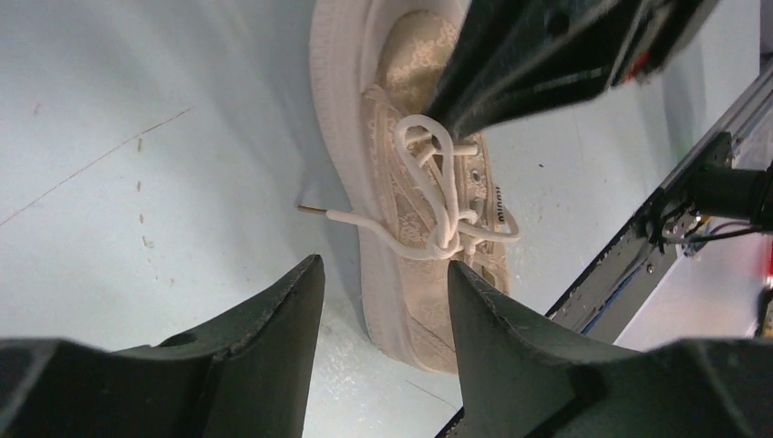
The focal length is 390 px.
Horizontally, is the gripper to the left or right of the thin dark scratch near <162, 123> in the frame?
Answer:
right
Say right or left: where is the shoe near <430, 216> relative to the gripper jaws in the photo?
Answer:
right
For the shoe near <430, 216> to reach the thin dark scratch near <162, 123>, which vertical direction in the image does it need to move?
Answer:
up
